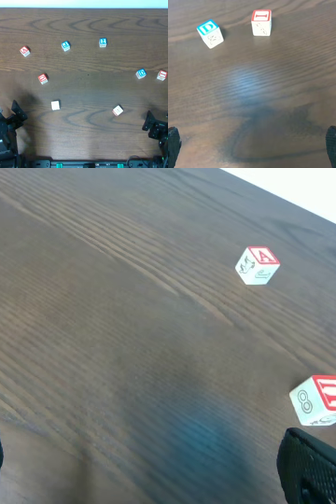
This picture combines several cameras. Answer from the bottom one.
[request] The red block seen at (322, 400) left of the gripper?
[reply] no
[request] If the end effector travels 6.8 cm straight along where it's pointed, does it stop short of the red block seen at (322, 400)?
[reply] yes
